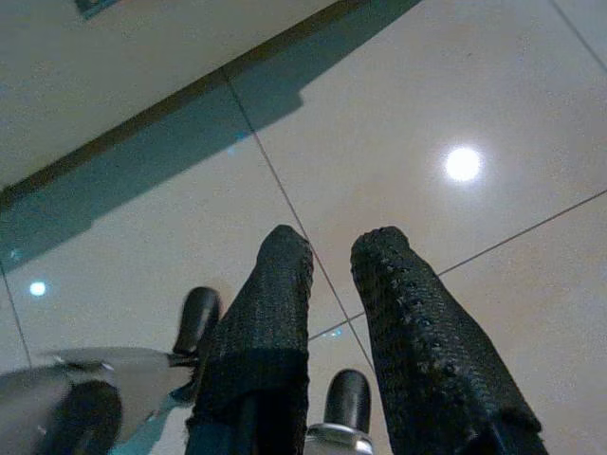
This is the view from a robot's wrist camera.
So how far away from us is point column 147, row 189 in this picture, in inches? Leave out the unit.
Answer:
29.3
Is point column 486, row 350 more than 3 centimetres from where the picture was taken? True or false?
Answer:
True
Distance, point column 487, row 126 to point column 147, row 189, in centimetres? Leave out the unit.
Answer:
63.8
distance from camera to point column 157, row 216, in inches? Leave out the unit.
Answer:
28.7
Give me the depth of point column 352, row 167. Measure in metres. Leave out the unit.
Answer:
0.693
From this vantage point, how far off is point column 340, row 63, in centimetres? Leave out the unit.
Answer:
72.9
